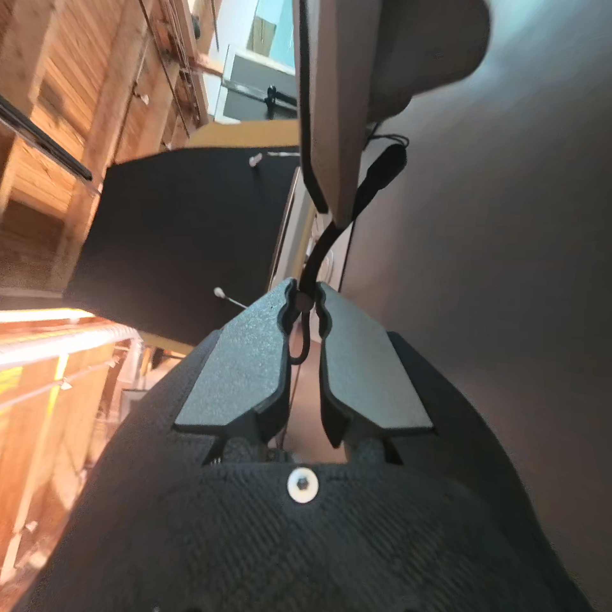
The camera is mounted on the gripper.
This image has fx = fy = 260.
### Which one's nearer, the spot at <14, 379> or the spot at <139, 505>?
The closer one is the spot at <139, 505>.

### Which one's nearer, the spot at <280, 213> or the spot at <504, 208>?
The closer one is the spot at <504, 208>.

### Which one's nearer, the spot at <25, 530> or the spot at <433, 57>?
The closer one is the spot at <433, 57>.

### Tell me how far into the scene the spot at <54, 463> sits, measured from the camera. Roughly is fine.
About 439 centimetres.

